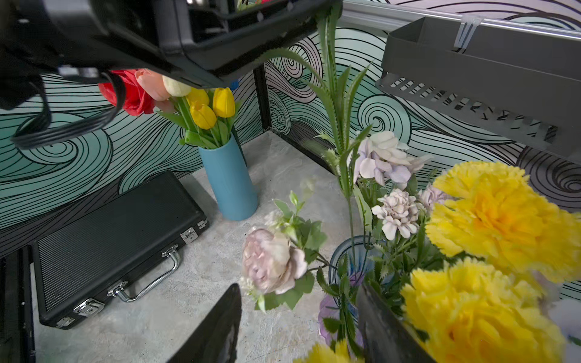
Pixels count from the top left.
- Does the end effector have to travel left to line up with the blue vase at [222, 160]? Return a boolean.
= True
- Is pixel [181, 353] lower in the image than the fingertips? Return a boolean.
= True
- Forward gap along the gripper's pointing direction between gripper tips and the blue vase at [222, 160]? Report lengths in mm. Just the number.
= 317
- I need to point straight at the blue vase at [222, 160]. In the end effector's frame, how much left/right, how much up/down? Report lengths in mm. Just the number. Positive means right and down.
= -149, 63
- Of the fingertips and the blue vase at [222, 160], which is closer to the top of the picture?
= The blue vase at [222, 160]
